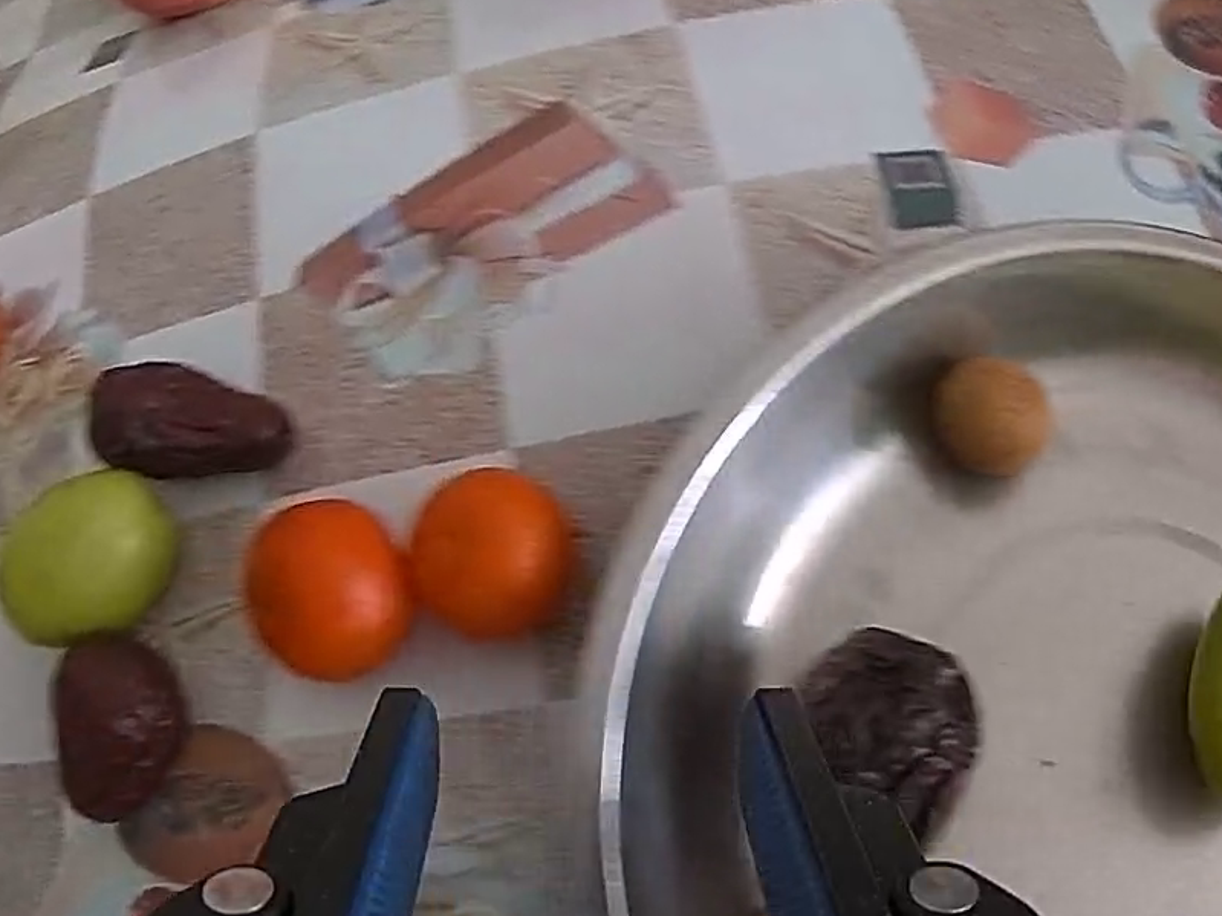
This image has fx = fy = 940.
1. Width of the orange at (494,545) please.
[A] 3.3 cm
[B] 6.6 cm
[A]
2. the depth at the orange at (494,545)?
[A] 175.9 cm
[B] 18.5 cm
[C] 83.0 cm
[D] 39.2 cm
[B]
